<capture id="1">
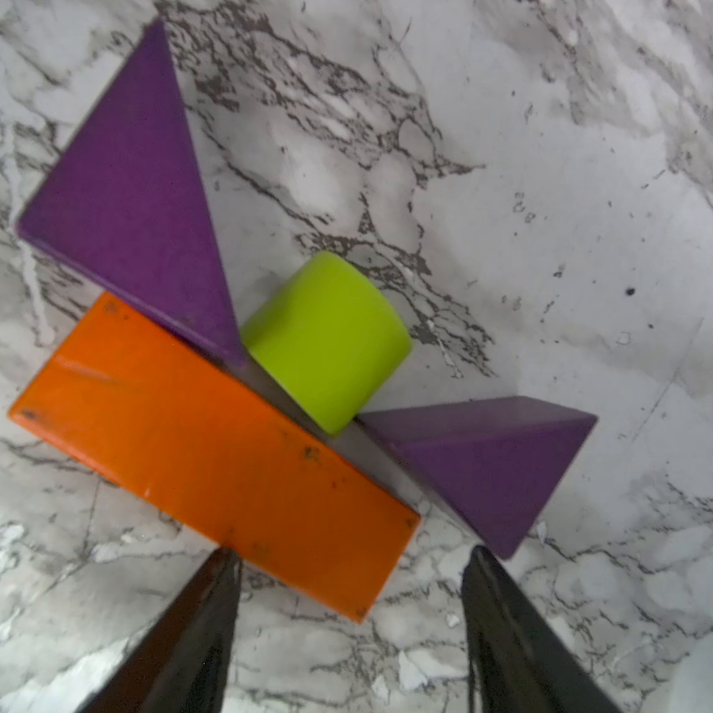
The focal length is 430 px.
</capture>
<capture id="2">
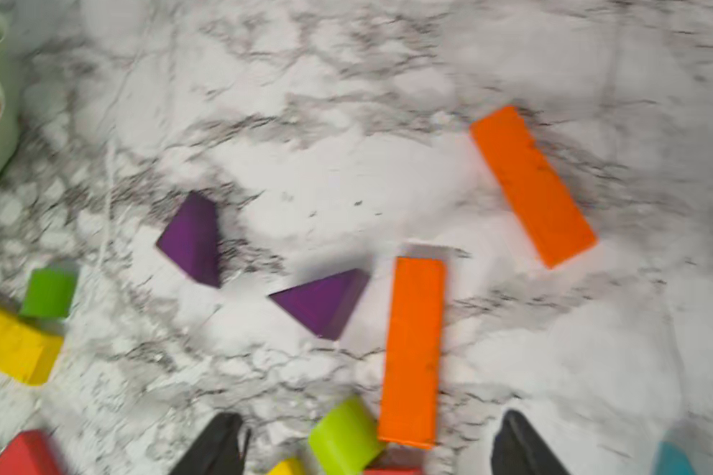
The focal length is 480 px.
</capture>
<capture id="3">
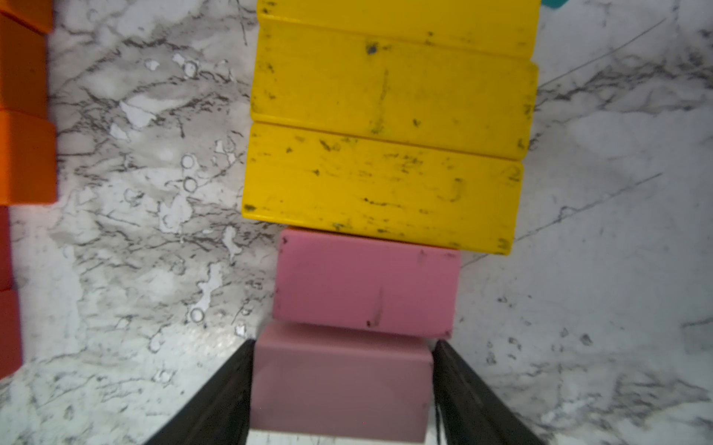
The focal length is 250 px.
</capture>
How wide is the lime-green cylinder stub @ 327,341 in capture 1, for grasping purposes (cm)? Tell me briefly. The breadth of the lime-green cylinder stub @ 327,341 in capture 1 is about 3.0 cm.
